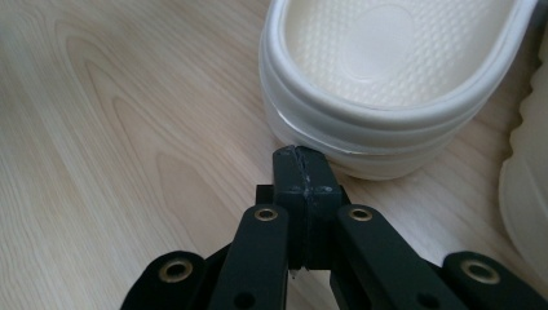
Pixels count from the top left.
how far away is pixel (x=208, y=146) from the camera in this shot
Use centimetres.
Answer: 15.4
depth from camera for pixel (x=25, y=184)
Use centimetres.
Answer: 16.6
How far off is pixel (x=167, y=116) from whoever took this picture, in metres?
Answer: 0.169
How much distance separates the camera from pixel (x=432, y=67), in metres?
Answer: 0.094
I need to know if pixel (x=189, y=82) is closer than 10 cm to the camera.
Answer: No.
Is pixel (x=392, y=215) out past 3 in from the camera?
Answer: Yes.
